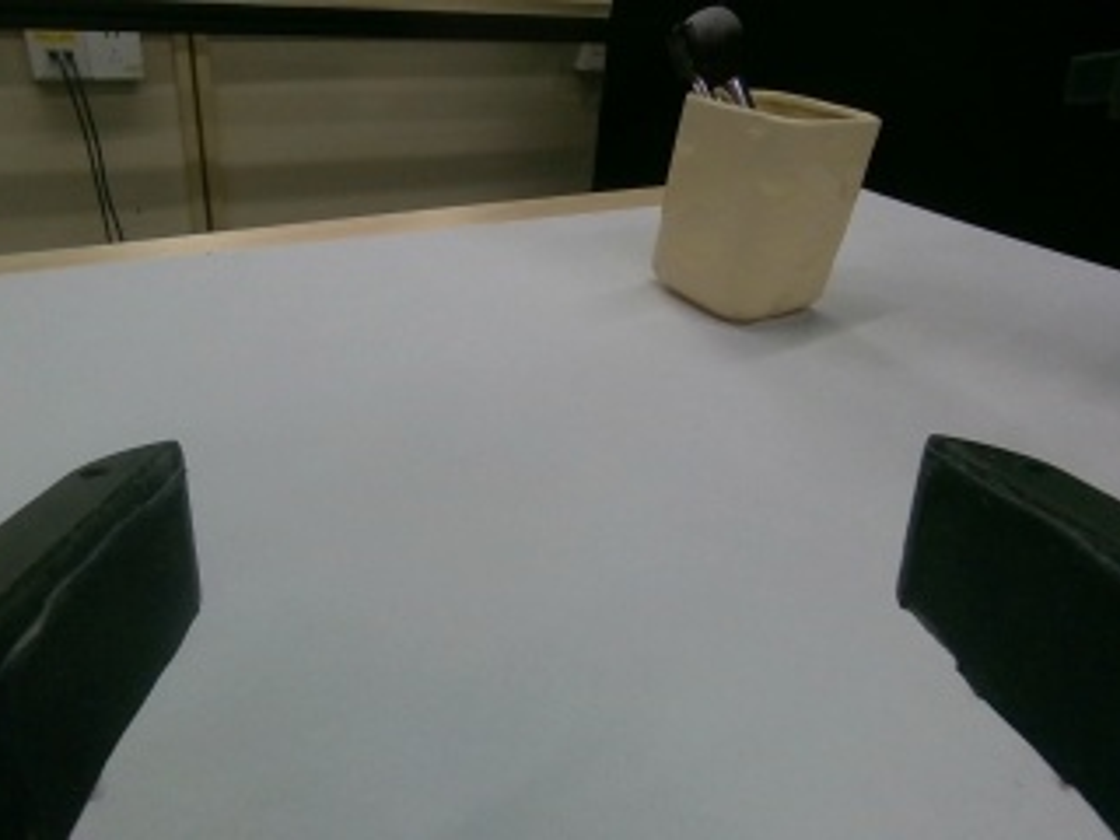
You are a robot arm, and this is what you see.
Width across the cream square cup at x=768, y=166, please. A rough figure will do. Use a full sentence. Edge to edge, the cream square cup at x=768, y=166 spans 4in.
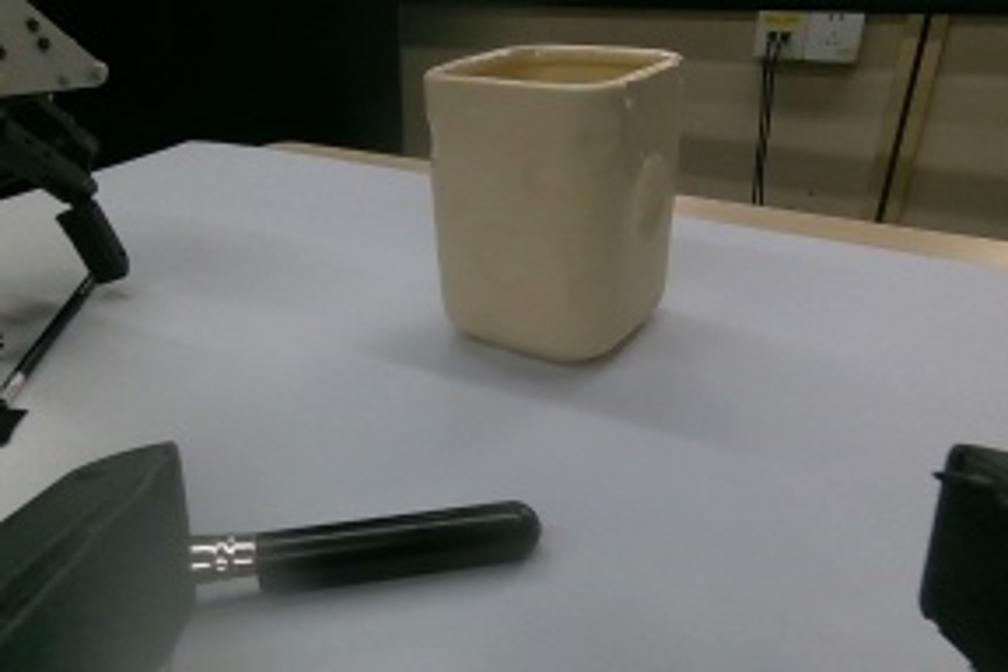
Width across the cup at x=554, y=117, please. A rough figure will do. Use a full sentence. Edge to edge, the cup at x=554, y=117 spans 4in.
